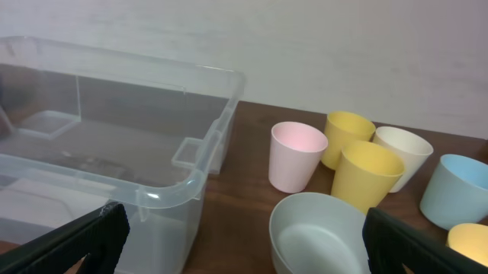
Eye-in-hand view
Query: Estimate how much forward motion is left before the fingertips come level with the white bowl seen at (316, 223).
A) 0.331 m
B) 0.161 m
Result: B) 0.161 m
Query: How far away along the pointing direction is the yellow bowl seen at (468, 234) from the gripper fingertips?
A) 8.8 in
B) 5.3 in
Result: B) 5.3 in
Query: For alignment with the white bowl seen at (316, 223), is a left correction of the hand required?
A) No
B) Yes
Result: A) No
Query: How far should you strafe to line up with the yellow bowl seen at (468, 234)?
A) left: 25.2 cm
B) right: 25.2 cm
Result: B) right: 25.2 cm
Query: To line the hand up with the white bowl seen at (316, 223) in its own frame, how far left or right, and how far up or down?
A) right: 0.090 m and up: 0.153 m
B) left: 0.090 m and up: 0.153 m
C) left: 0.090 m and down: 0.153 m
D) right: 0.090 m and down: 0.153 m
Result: D) right: 0.090 m and down: 0.153 m
